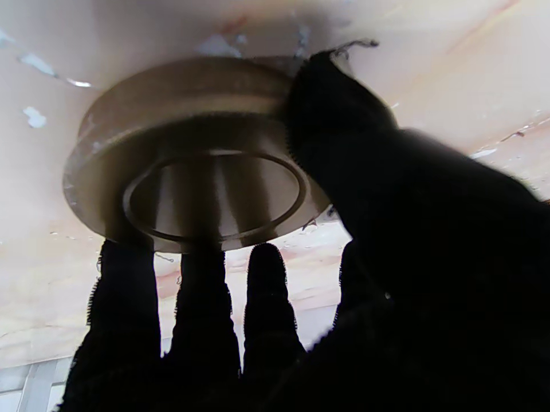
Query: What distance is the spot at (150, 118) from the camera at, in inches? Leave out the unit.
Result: 3.0
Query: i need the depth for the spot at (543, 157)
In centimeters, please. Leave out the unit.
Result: 17.1
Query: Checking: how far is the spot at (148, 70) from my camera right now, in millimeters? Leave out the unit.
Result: 77
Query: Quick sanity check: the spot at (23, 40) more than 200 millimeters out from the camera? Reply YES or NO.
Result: NO.
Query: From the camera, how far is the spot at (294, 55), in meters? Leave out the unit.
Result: 0.083
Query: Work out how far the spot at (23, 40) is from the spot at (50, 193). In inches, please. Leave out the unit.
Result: 2.4
